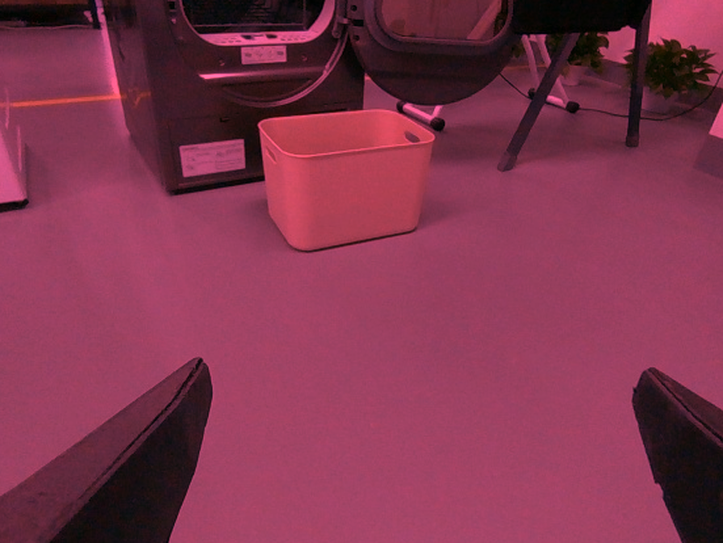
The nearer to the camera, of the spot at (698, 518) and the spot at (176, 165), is the spot at (698, 518).
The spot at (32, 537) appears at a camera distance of 6 centimetres.
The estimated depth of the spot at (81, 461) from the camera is 7 centimetres.
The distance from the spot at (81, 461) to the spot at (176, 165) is 143 centimetres.
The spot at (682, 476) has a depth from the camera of 8 centimetres.
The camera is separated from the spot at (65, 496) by 6 centimetres.
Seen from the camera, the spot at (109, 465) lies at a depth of 7 centimetres.
